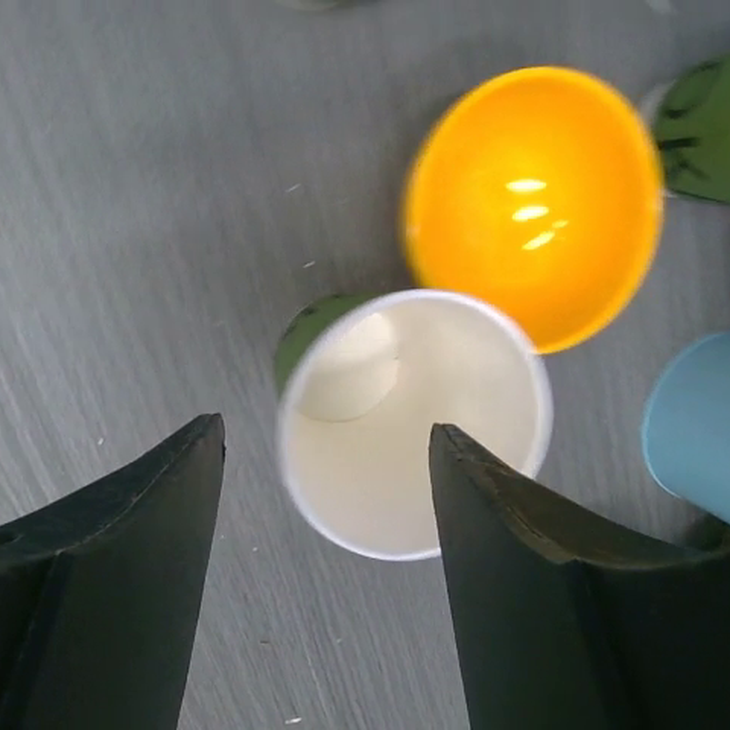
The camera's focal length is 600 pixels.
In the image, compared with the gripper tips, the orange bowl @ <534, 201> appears higher.
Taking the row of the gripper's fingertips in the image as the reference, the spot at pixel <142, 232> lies above it.
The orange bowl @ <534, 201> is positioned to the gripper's right.
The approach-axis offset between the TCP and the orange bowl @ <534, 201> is 15.0 centimeters.
